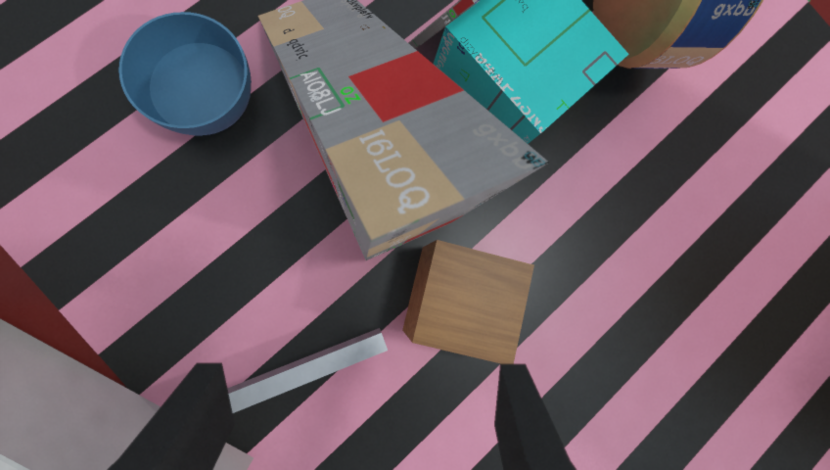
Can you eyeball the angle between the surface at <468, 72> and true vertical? 0°
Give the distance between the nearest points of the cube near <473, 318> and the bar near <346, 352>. 0.01 m
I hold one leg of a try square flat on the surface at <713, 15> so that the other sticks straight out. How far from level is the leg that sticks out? 31°
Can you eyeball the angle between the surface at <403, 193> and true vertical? 48°
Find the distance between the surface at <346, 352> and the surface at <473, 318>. 0.06 m
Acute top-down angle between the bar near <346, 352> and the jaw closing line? 21°
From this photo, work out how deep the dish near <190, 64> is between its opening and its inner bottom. 0.02 m
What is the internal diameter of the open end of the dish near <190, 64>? 0.05 m
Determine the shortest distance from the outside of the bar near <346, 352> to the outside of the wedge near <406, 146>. 0.03 m
